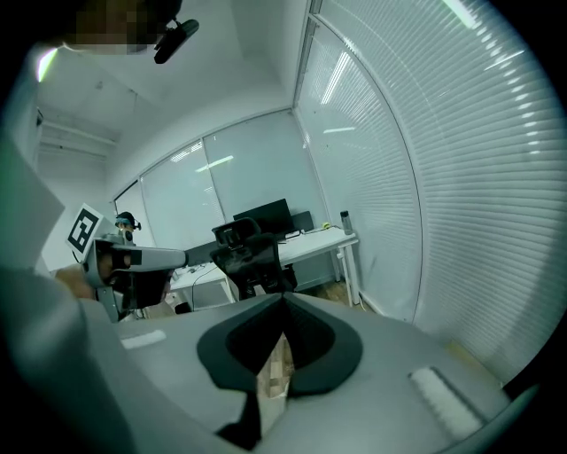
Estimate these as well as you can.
distance from camera to the monitor at <261, 216> in meters? Return JSON. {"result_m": 1.5}
If you measured from the camera, would the spot at pixel <283, 254> or the spot at pixel <197, 247> be closer? Return JSON. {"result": "spot at pixel <283, 254>"}
Pick the farther one: the spot at pixel <323, 241> or the spot at pixel <201, 267>. Return JSON. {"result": "spot at pixel <201, 267>"}
What depth would a depth sensor at the camera report for the spot at pixel <199, 254> in meters? Return JSON. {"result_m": 1.6}
How far back from the lens is the spot at pixel <177, 215> in meters? Return JSON. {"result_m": 1.6}
what is distance between the monitor at <261, 216> and the spot at pixel <323, 241>
Give it in meters. Return JSON. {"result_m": 0.7}
